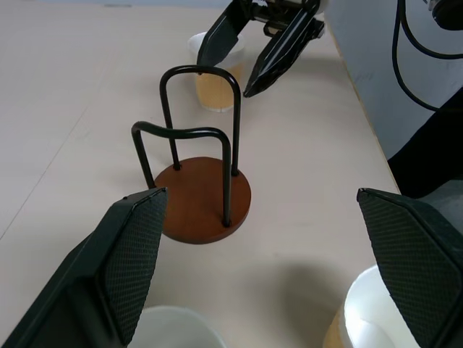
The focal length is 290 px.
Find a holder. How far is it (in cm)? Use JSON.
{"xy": [193, 225], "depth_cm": 27.3}
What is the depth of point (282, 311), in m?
0.23
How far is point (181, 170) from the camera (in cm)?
31.4
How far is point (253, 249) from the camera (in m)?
0.27
